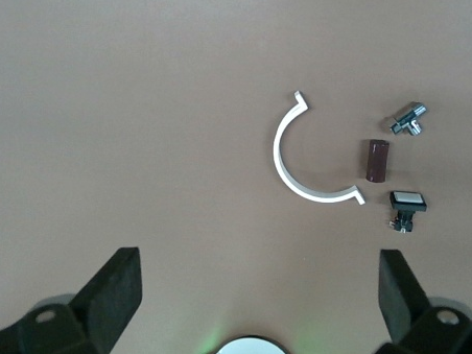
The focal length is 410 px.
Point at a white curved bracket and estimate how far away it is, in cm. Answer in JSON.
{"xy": [301, 190], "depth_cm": 62.8}
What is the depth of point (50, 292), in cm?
72.0
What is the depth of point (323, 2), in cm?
58.6
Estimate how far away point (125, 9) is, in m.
0.605
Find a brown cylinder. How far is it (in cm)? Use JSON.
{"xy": [378, 148], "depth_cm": 60.1}
